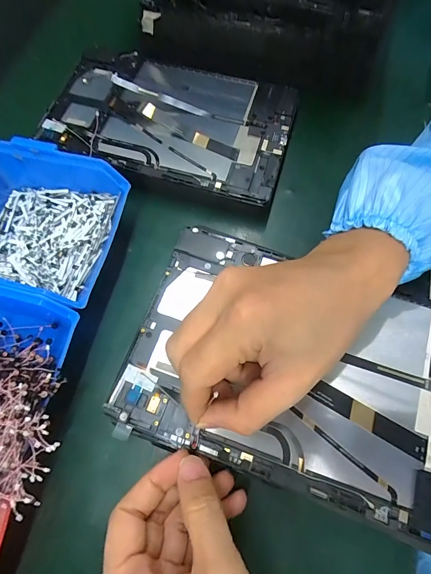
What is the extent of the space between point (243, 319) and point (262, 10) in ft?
1.071

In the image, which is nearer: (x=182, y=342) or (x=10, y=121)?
(x=182, y=342)

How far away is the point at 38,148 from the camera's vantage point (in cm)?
28.1

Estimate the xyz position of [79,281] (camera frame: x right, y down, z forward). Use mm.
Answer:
(-117, -5, 292)

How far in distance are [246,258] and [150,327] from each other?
0.290 ft

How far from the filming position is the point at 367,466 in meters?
0.210

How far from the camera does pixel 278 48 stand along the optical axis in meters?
0.347

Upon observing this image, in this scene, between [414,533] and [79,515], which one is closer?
[414,533]

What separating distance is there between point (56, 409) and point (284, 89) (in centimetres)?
36.8

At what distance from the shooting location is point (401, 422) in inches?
8.67

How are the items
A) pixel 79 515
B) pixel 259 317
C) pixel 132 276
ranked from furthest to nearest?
pixel 132 276, pixel 79 515, pixel 259 317

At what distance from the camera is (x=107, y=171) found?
0.287m

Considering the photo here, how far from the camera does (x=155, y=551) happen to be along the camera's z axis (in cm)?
19.8

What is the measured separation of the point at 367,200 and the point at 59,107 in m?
0.311

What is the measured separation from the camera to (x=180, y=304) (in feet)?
0.812

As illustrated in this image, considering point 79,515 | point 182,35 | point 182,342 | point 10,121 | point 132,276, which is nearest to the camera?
point 182,342

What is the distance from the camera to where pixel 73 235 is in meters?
0.302

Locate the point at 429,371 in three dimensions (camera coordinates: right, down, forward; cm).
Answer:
(14.5, 5.7, 23.1)

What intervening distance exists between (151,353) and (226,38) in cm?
33.0

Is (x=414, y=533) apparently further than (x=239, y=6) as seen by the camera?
No

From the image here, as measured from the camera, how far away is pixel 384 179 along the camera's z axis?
0.224m

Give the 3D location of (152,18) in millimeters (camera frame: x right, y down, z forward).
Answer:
(-65, -273, 347)

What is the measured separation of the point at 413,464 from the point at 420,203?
0.529 ft
